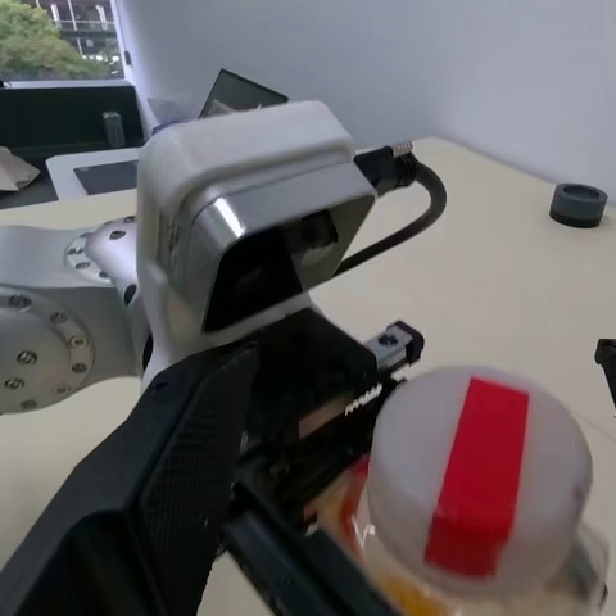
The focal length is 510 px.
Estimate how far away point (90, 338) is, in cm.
19.9
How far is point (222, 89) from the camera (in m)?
1.039
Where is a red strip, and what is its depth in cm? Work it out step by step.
Location: (474, 516)
Edges: (445, 470), (518, 489)
Apparent size = sqrt((518 - 445)**2 + (489 - 470)**2) = 75 px
Physical size ~ 1.3 cm
Distance = focal length * physical size / apparent size = 510 * 1.3 / 75 = 8.8 cm
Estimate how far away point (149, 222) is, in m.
0.116
